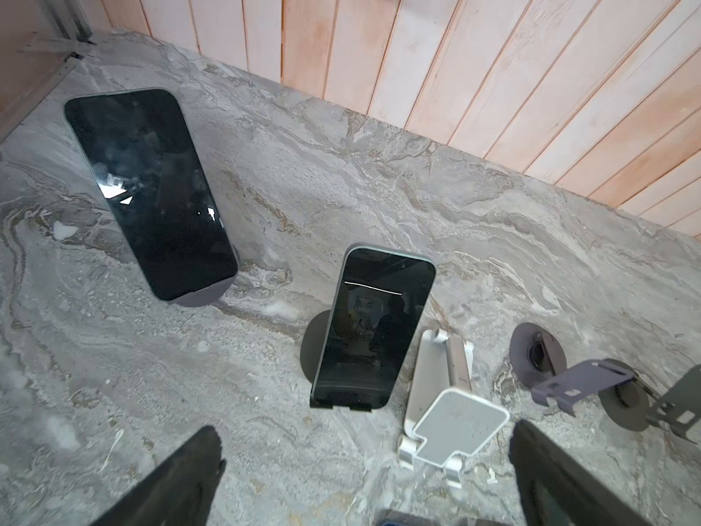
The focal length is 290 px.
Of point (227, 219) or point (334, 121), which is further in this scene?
point (334, 121)

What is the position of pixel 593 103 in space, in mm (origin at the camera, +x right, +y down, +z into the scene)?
(342, -209, 404)

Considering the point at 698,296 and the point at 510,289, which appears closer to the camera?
the point at 510,289

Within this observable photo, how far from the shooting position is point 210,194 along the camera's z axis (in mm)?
255

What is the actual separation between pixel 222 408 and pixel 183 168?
19.8cm

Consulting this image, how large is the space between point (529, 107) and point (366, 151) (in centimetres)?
24.4

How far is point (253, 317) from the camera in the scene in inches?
12.35

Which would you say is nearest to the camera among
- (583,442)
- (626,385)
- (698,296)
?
(583,442)

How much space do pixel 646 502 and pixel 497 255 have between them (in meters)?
0.315

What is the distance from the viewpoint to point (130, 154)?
0.741ft

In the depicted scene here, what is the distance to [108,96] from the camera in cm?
21.4

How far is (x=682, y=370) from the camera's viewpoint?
0.408 metres

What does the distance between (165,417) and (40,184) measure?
268 millimetres

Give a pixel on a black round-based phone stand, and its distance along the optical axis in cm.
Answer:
[310,346], 31.2 cm

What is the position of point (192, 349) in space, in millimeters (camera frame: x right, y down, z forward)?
(-151, 78, 290)

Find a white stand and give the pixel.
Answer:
(453, 419)

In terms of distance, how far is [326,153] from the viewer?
0.429 meters

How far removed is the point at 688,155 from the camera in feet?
1.423

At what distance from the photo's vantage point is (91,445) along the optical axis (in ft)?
0.805
